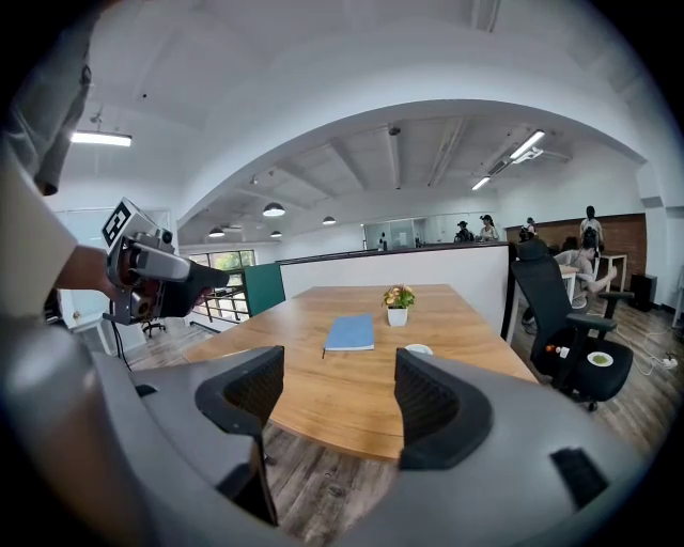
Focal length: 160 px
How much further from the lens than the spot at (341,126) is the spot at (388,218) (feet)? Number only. 16.2
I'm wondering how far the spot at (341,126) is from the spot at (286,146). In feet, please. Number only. 1.9
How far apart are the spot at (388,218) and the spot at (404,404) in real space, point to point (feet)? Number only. 21.8
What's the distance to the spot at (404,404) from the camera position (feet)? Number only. 0.2
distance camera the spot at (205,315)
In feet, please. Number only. 8.3
